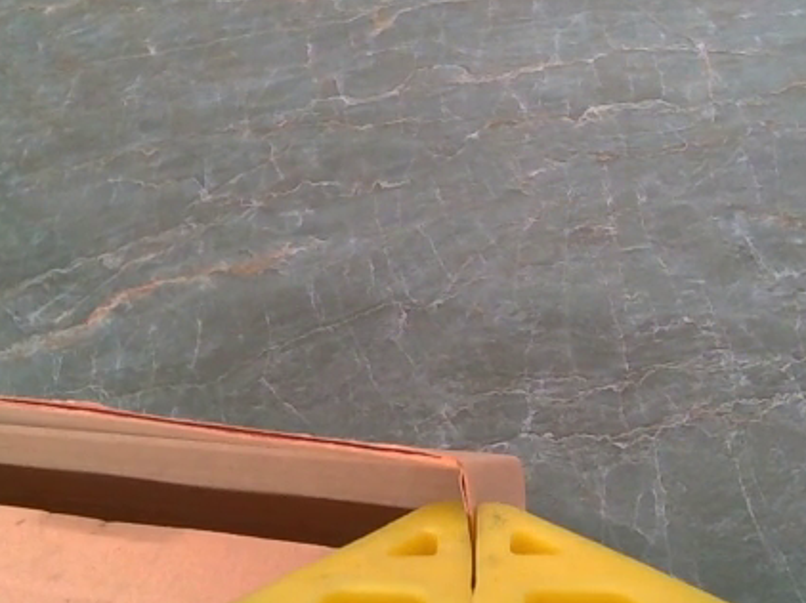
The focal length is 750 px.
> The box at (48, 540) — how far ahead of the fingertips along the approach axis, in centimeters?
2.6
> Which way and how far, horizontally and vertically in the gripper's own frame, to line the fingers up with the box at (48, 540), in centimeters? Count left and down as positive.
[7.5, 2.6]
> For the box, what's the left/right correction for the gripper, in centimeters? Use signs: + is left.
7.5
